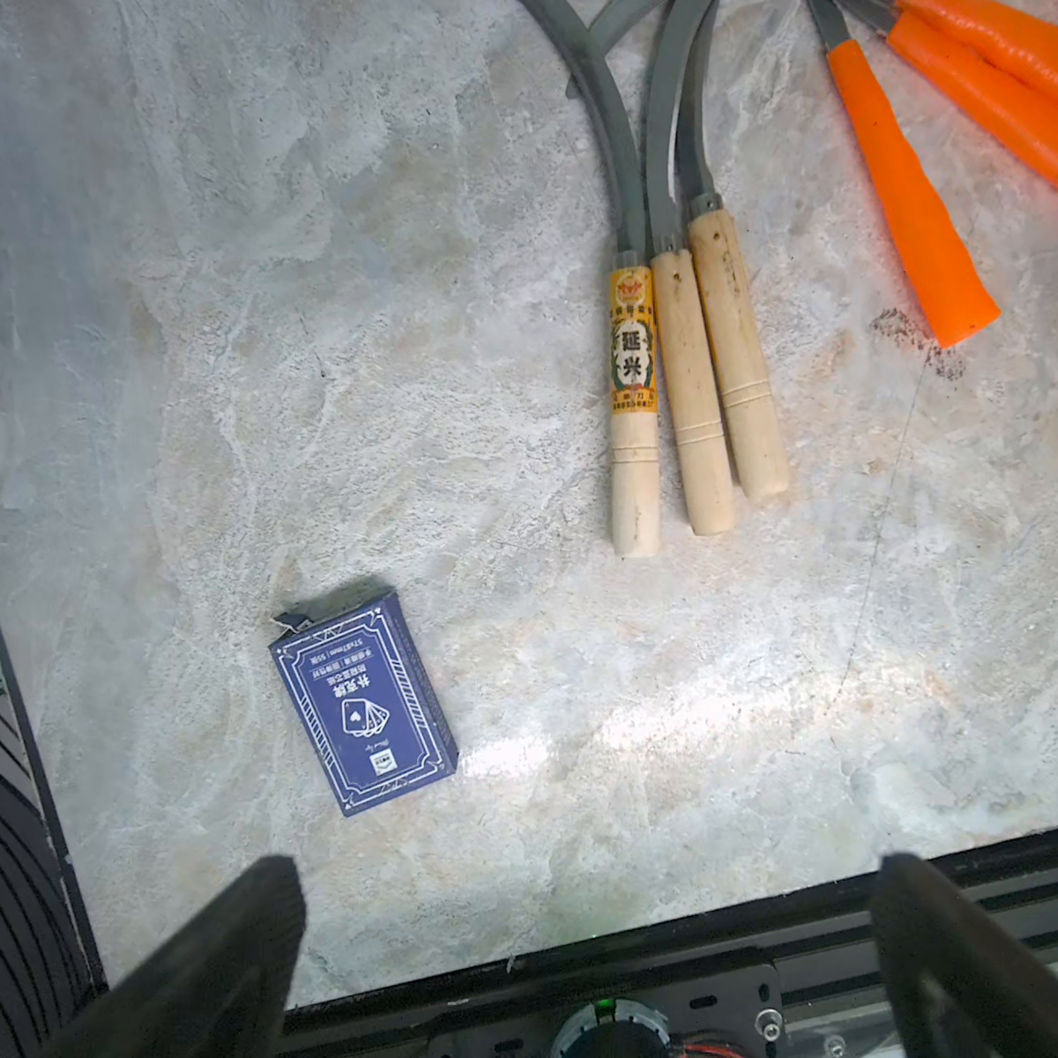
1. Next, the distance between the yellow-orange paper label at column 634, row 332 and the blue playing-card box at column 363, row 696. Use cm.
21.0
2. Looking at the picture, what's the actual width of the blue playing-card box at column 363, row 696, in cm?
6.3
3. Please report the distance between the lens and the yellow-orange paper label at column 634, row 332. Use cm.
27.9
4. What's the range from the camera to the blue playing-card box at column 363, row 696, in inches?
11.5
